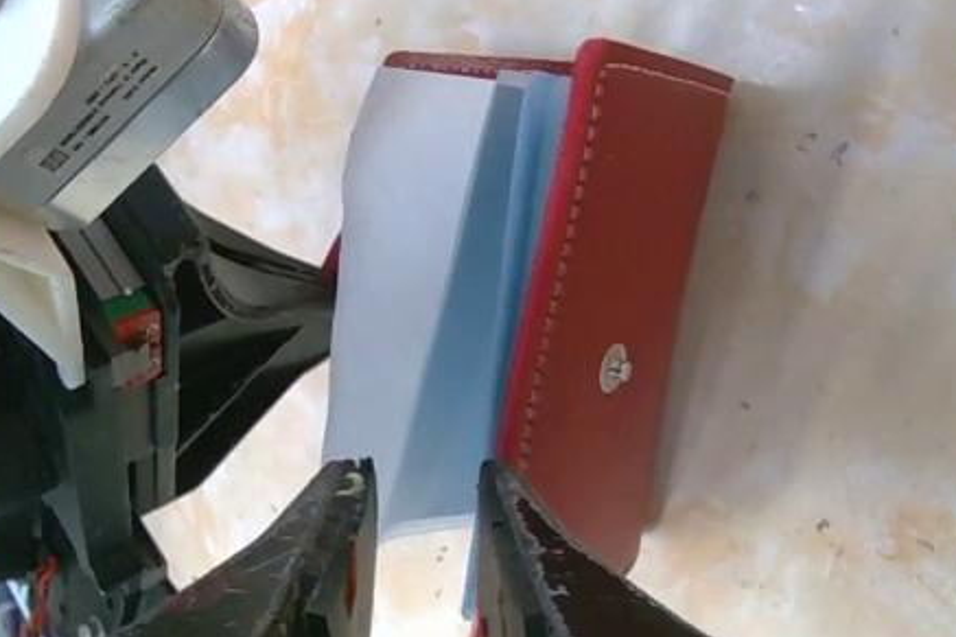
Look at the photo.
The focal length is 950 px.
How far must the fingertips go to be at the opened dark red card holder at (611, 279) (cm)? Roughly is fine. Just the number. 5
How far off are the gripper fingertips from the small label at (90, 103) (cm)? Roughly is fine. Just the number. 7
